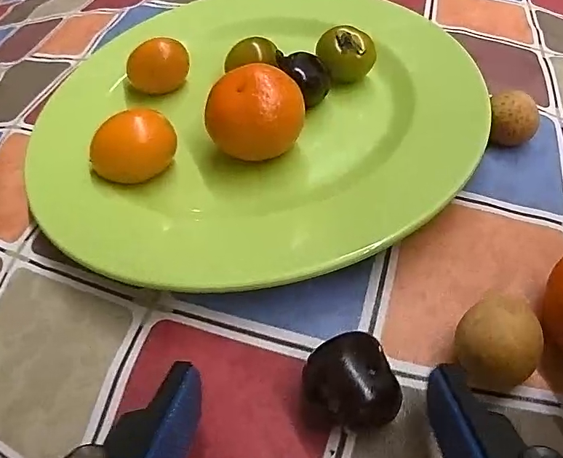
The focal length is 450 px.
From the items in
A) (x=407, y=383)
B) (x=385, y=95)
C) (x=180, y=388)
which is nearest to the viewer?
(x=180, y=388)

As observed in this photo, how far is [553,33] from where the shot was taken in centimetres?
25.4

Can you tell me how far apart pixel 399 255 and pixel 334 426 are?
2.54 inches

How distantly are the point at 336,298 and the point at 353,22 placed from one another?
169mm

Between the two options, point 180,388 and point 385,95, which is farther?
point 385,95

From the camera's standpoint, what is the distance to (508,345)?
109 millimetres

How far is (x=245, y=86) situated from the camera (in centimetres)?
16.5

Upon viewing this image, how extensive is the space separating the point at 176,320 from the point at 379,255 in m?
0.07

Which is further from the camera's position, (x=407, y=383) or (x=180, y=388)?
(x=407, y=383)

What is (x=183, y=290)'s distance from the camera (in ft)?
0.45

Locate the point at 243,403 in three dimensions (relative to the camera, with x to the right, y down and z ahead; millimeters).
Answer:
(-12, 54, 131)

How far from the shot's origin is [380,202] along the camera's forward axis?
152 mm

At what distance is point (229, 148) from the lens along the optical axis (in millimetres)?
171

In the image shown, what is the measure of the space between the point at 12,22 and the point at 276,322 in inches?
17.75

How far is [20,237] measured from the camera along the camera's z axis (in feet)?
0.61

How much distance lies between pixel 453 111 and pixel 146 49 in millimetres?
153

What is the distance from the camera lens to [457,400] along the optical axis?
0.09 metres

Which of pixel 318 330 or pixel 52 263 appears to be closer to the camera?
pixel 318 330

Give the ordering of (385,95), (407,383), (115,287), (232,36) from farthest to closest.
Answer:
(232,36) > (385,95) > (115,287) > (407,383)

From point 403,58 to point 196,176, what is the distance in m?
0.12

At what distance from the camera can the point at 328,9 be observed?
24.7 cm

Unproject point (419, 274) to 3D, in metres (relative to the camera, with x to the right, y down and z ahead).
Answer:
(0.048, 0.016, 0.151)

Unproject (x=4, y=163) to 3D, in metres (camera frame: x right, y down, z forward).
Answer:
(-0.160, -0.040, 0.222)
